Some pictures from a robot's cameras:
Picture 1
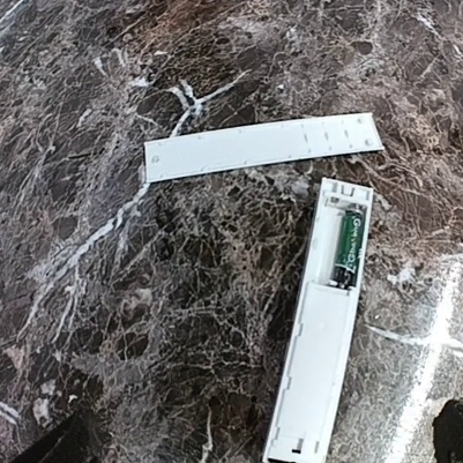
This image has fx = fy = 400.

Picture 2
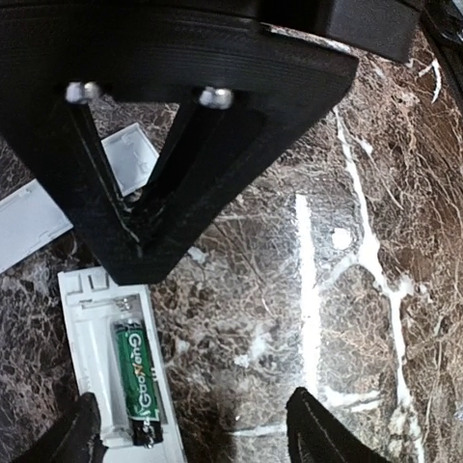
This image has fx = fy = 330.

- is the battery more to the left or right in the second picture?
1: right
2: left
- 2
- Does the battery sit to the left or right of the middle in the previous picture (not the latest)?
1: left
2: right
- 2
